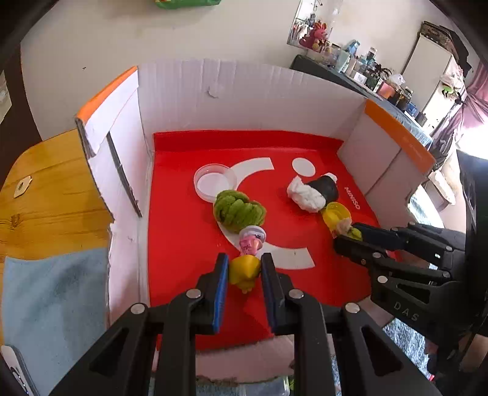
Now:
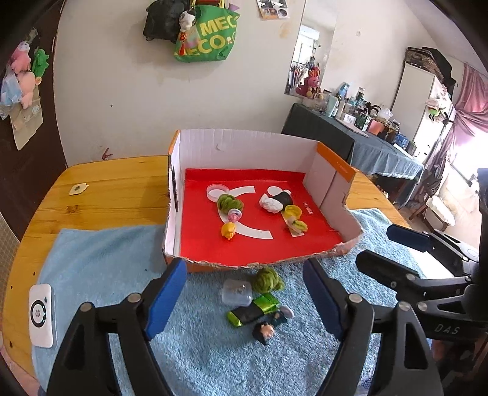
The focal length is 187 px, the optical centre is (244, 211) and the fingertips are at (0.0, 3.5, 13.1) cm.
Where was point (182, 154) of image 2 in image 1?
[145, 107]
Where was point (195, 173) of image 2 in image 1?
[172, 140]
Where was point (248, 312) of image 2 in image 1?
out of view
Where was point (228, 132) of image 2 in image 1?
[229, 66]
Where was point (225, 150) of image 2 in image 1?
[222, 96]
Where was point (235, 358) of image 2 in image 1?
out of view
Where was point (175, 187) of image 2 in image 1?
[126, 178]
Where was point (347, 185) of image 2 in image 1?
[418, 177]
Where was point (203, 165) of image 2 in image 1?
[183, 125]
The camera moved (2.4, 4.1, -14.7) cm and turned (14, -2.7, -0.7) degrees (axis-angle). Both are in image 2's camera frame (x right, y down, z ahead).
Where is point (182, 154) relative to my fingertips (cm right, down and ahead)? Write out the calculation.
In image 1: (145, 107)
Lens distortion: too large to triangulate
Depth by eye ≈ 31.9 cm
Right of the camera ≈ -11.4 cm
Down from the camera ≈ -10.4 cm
From the fingertips = (right, down, depth) - fingertips = (-11.4, -10.4, 31.9) - (0.0, 3.5, 13.1) = (-11.4, -13.9, 18.8) cm
Between the fingers? no
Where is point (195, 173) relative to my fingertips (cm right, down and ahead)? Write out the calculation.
In image 1: (172, 140)
Lens distortion: too large to triangulate
Depth by eye ≈ 34.9 cm
Right of the camera ≈ -9.4 cm
Down from the camera ≈ -7.3 cm
From the fingertips = (right, down, depth) - fingertips = (-9.4, -7.3, 34.9) - (0.0, 3.5, 13.1) = (-9.4, -10.8, 21.8) cm
Between the fingers? no
